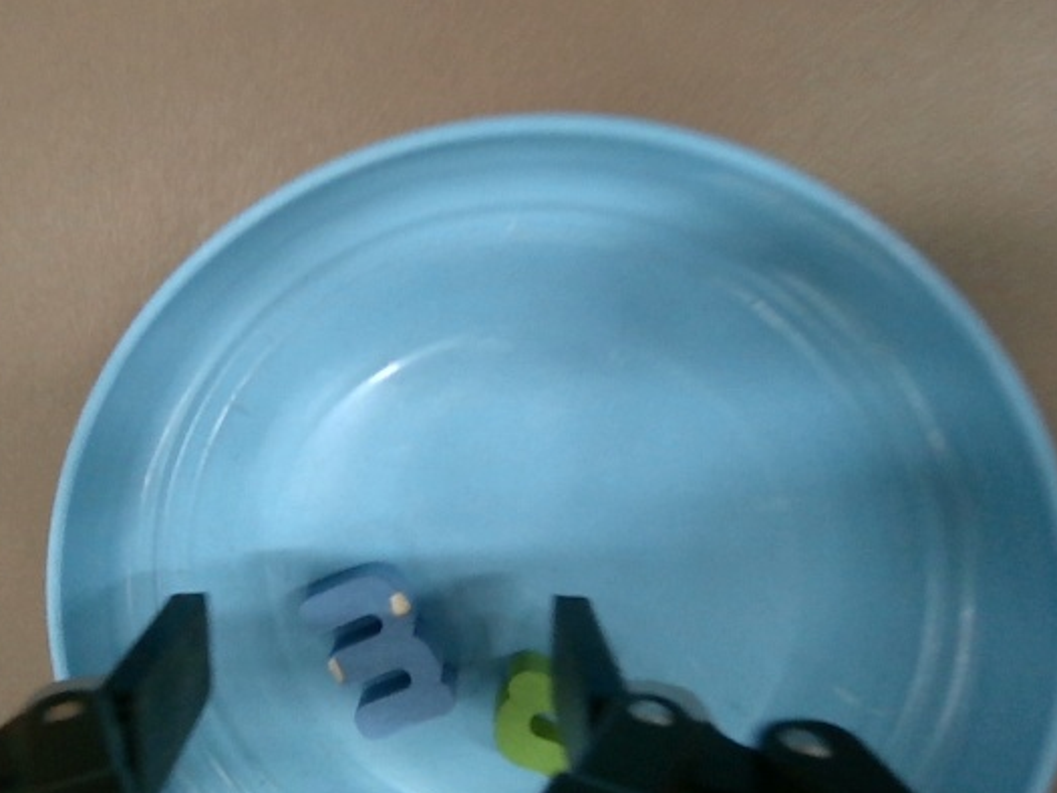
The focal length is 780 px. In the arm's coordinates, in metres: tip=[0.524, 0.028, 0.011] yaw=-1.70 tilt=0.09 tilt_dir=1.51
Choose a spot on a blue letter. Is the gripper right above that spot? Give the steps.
Blue letter: at (375, 647)
Spot straight below the gripper: (382, 642)
Gap right in the image ≈ -0.002 m
Gap up in the image ≈ 0.000 m
Image right, in the arm's axes = (cos(yaw), sin(yaw)) = (cos(-1.70), sin(-1.70)) = (-0.129, -0.992)
Image up, in the arm's axes = (-sin(yaw), cos(yaw)) = (0.992, -0.129)
Move = gap right × image right + gap up × image up = -0.002 × (-0.129, -0.992) + 0.000 × (0.992, -0.129) = (0.000, 0.002) m
Target = tip + move = (0.524, 0.028) + (0.000, 0.002) = (0.524, 0.030) m
Distance to move = √(0.000² + 0.002²) = 0.002 m
Lined up (within 0.02 m)? 0.002 < 0.02, so yes
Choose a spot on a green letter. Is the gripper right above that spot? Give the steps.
Green letter: at (526, 717)
Spot straight below the gripper: (382, 642)
Gap right in the image ≈ 0.030 m
Gap up in the image ≈ -0.016 m
Image right, in the arm's axes = (cos(yaw), sin(yaw)) = (cos(-1.70), sin(-1.70)) = (-0.129, -0.992)
Image up, in the arm's axes = (-sin(yaw), cos(yaw)) = (0.992, -0.129)
Move = gap right × image right + gap up × image up = 0.030 × (-0.129, -0.992) + (-0.016) × (0.992, -0.129) = (-0.020, -0.028) m
Target = tip + move = (0.524, 0.028) + (-0.020, -0.028) = (0.504, 0.000) m
Distance to move = √((-0.020)² + (-0.028)²) = 0.034 m
Lined up (within 0.02 m)? 0.034 ≥ 0.02, so no
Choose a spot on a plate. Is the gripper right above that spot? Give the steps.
Plate: at (582, 375)
Spot straight below the gripper: (382, 642)
Gap right in the image ≈ 0.043 m
Gap up in the image ≈ 0.058 m
Image right, in the arm's axes = (cos(yaw), sin(yaw)) = (cos(-1.70), sin(-1.70)) = (-0.129, -0.992)
Image up, in the arm's axes = (-sin(yaw), cos(yaw)) = (0.992, -0.129)
Move = gap right × image right + gap up × image up = 0.043 × (-0.129, -0.992) + 0.058 × (0.992, -0.129) = (0.052, -0.050) m
Target = tip + move = (0.524, 0.028) + (0.052, -0.050) = (0.576, -0.022) m
Distance to move = √(0.052² + (-0.050)²) = 0.072 m
Lined up (within 0.02 m)? 0.072 ≥ 0.02, so no
